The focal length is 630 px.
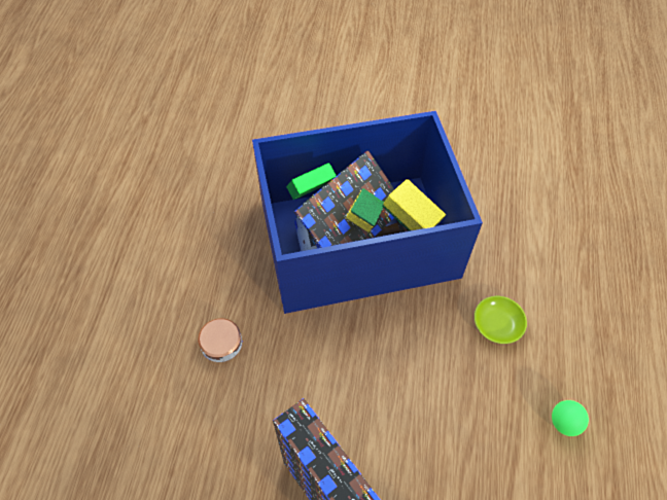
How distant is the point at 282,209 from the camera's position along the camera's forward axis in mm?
1481

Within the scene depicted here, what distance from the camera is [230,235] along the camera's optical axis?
4.744 feet

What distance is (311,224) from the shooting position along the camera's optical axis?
127.9cm

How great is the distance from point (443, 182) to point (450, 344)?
34.8 centimetres

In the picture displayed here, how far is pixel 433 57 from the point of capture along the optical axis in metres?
1.762

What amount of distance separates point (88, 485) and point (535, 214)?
43.55 inches

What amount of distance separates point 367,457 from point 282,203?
61.5 cm

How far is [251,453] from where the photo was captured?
3.907 ft

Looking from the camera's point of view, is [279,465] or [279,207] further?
[279,207]

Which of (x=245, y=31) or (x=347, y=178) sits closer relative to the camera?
(x=347, y=178)

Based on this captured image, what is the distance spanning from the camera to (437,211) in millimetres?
1303

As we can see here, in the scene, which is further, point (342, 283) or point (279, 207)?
point (279, 207)

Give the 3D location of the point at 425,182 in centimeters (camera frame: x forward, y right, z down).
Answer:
(149.6, 22.0, -16.1)

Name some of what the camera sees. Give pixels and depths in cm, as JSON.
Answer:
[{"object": "book", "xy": [340, 201], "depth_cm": 131.3}, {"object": "bowl", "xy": [500, 319], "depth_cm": 133.3}, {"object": "can", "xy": [220, 340], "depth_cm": 127.3}, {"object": "block", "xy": [311, 181], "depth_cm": 129.9}]

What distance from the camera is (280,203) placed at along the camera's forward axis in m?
1.490

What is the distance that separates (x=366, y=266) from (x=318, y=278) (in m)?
0.098

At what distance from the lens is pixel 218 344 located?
4.161ft

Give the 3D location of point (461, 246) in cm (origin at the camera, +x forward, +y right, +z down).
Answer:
(126.3, 25.9, -0.7)
